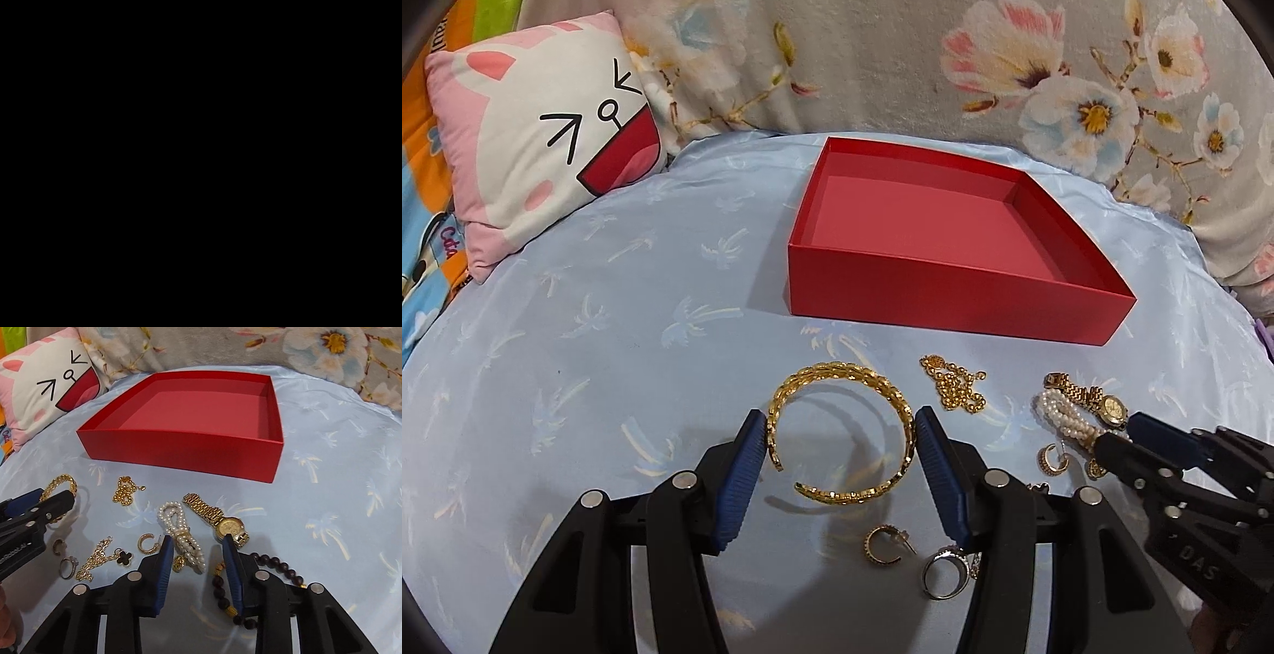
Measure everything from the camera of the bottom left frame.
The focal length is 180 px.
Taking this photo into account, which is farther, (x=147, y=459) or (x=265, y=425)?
(x=265, y=425)

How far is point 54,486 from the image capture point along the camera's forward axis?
162mm

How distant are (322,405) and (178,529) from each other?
0.34 meters

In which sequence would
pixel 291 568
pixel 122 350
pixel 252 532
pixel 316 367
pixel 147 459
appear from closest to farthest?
pixel 291 568 < pixel 252 532 < pixel 147 459 < pixel 316 367 < pixel 122 350

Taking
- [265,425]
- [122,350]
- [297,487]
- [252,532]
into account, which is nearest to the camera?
[252,532]

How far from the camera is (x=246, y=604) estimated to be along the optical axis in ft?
0.20

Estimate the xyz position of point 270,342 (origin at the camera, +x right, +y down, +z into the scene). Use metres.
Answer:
(0.166, -0.353, 0.315)

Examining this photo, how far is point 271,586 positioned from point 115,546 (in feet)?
0.41

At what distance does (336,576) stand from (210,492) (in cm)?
13.8

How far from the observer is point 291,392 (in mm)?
301

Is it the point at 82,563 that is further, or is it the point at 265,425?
the point at 265,425

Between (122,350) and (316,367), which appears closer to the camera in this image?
(316,367)

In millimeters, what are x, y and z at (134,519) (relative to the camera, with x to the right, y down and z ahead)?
(-60, 26, 158)

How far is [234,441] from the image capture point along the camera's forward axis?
0.15 m

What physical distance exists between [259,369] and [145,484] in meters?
0.39

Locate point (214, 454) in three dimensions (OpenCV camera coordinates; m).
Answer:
(0.012, -0.033, 0.165)

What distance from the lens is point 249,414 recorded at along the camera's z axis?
27.4 centimetres

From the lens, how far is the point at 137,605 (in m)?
0.06

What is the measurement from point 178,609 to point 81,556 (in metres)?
0.10

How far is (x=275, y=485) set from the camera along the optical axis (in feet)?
0.58

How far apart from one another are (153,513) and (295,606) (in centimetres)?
13.4

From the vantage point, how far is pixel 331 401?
273 mm

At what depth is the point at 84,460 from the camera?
228mm
